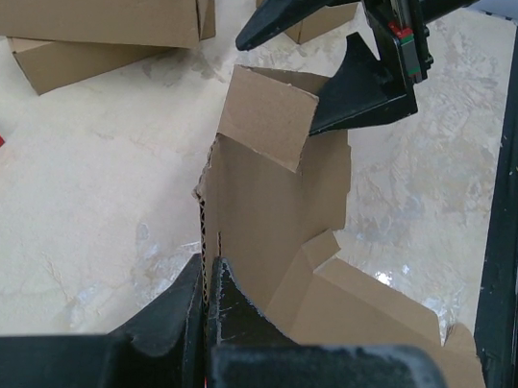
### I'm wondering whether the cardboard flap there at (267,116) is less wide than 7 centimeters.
yes

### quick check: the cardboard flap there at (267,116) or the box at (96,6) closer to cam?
the cardboard flap there

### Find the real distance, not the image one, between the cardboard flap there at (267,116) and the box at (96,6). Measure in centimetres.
35.8 centimeters

